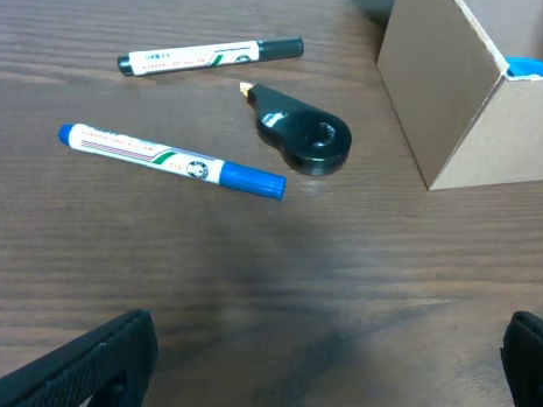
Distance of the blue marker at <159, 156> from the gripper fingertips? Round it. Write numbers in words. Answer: seventeen centimetres
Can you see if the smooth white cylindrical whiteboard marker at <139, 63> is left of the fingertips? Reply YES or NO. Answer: YES
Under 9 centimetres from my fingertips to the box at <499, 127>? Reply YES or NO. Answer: NO
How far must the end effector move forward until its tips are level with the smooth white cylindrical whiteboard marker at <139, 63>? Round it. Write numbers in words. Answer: twenty-one centimetres
